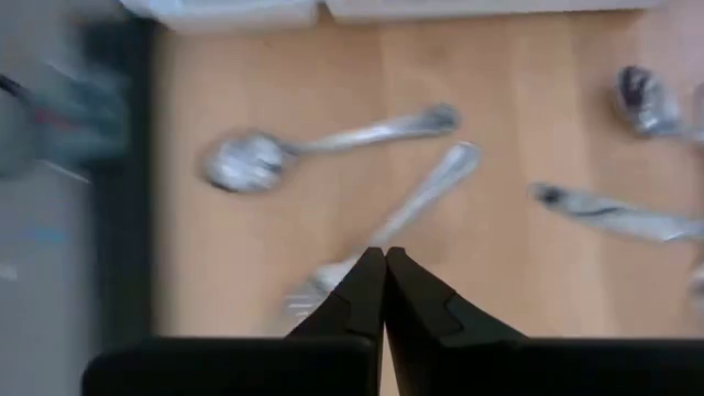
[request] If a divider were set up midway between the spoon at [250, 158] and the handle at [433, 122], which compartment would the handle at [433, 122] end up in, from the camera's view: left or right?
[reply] Right
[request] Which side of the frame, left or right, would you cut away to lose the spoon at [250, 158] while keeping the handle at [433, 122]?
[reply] Left
